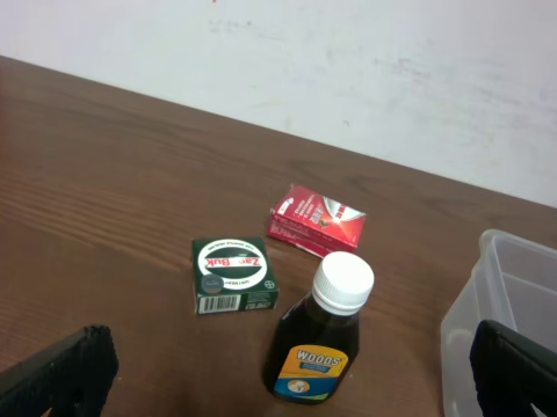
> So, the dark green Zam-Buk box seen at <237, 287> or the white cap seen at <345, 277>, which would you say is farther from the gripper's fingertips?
the dark green Zam-Buk box
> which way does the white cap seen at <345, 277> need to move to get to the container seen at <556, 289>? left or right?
right
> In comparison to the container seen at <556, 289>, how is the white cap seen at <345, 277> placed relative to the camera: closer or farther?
closer
